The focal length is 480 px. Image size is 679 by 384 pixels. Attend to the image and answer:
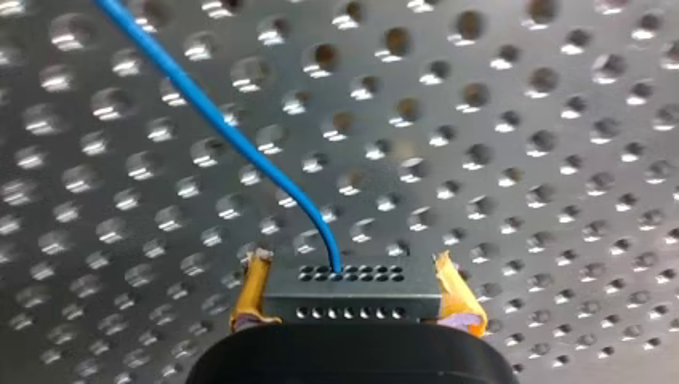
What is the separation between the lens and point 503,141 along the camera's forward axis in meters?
0.152

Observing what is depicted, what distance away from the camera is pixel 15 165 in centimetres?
14.5

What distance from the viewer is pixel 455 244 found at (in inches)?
6.85

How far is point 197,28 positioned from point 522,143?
0.102 meters

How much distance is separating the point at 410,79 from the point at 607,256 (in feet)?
0.351

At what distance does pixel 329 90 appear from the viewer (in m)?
0.139

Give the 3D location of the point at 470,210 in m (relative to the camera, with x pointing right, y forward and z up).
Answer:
(0.045, 0.167, -0.002)

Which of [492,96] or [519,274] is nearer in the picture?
[492,96]

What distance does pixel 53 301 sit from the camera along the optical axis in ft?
0.577

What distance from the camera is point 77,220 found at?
157 mm

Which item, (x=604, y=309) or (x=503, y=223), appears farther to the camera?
(x=604, y=309)

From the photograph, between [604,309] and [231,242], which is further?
[604,309]

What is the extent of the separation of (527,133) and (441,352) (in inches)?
3.76

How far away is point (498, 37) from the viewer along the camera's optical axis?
134 millimetres

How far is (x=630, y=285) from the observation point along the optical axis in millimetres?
192

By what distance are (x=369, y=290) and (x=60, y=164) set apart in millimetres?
103

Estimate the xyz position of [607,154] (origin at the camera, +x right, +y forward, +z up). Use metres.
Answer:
(0.087, 0.158, 0.017)
